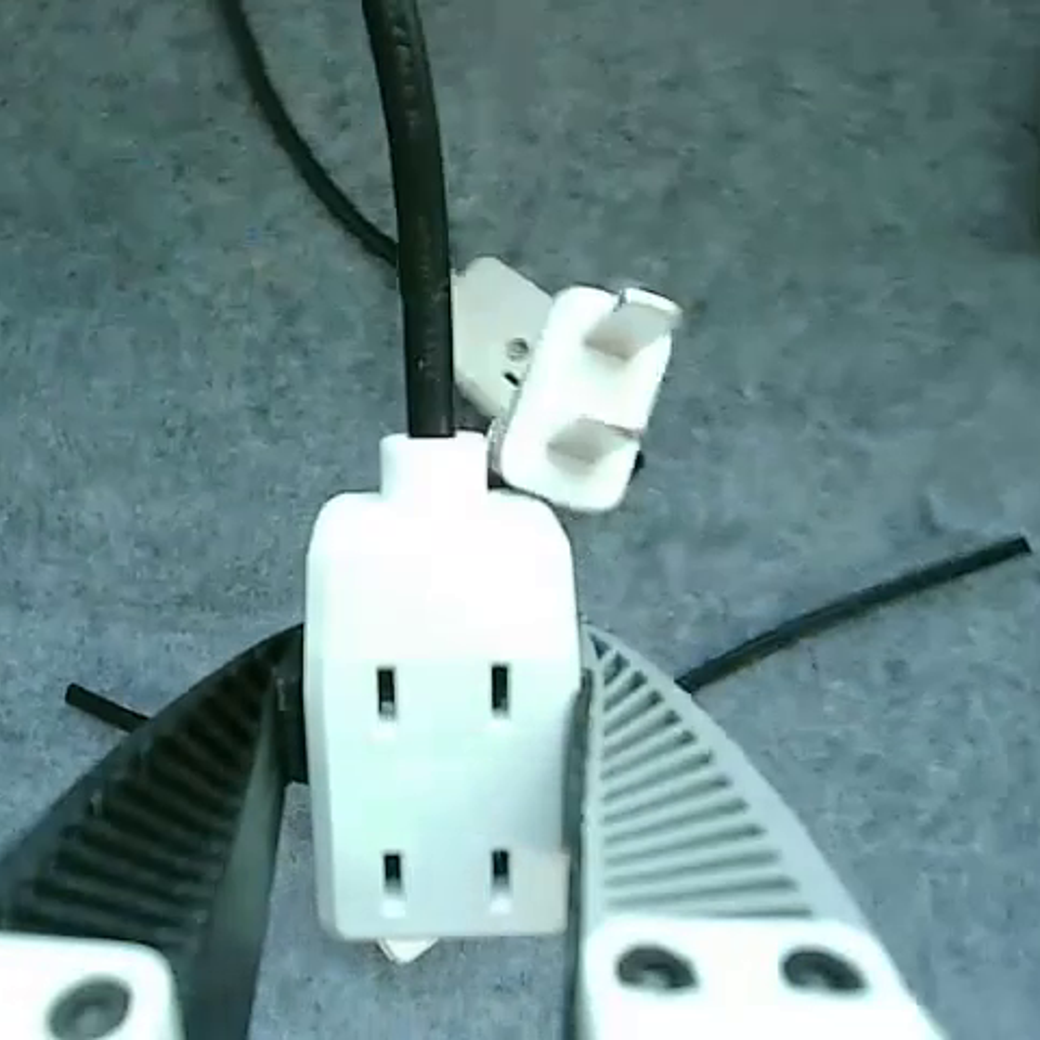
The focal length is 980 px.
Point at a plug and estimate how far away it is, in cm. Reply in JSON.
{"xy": [566, 443], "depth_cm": 20.7}
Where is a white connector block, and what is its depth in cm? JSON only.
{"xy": [443, 629], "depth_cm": 11.3}
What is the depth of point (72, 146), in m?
0.27
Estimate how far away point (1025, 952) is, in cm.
24.8
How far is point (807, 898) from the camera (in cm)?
8.3
